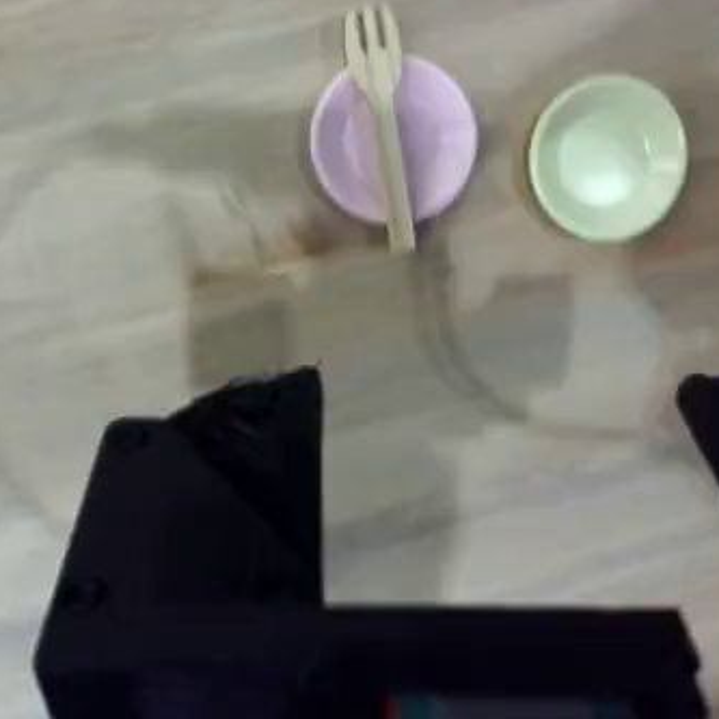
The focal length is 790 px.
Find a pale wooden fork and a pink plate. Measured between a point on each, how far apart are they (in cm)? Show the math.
Pale wooden fork: at (368, 31), depth ≈ 35.8 cm
Pink plate: at (435, 115), depth ≈ 37.4 cm
Gap across the image ≈ 4.7 cm
Depth gap = 37.4 - 35.8 = 1.6 cm
Distance = sqrt(gap across the image^2 + depth gap^2) = sqrt(4.7^2 + 1.6^2) = 5.0 cm
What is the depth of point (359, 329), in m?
0.392
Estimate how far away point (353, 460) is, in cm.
40.2
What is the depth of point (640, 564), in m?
0.427
